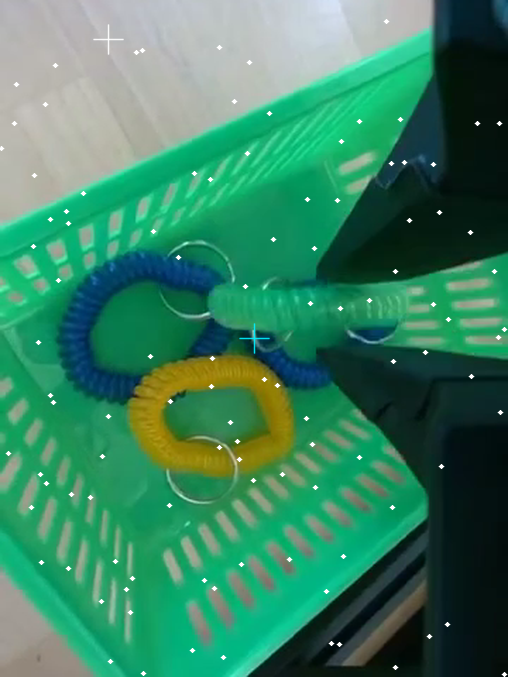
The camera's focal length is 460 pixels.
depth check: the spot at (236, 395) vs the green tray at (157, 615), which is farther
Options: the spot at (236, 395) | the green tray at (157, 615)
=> the spot at (236, 395)
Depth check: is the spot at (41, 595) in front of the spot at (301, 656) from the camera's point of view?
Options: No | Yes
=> Yes
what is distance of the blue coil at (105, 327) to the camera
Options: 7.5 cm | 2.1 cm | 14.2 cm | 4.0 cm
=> 14.2 cm
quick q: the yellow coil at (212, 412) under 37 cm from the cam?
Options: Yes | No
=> Yes
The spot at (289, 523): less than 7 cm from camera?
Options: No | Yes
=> No
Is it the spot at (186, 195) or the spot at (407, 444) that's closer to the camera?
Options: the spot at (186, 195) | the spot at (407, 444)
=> the spot at (407, 444)
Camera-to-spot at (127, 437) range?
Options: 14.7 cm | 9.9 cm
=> 14.7 cm
